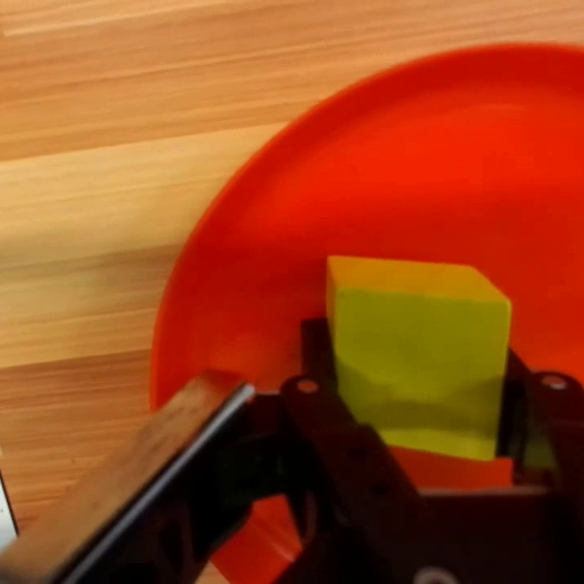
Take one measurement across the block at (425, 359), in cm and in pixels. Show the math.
Real span ≈ 4.0 cm
Endpoints: (334, 352), (506, 366)
Span in pixels = √((506 - 334)² + (366 - 352)²) = 173 px
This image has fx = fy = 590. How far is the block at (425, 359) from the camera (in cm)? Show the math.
Depth = focal length · real span / span in pixels = 590 · 4.0 / 173 = 13.6 cm
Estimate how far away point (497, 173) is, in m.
0.178
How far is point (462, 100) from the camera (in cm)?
17.0
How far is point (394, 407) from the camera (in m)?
0.143
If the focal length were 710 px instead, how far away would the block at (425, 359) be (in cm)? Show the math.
Depth = focal length · real span / span in pixels = 710 · 4.0 / 173 = 16.4 cm
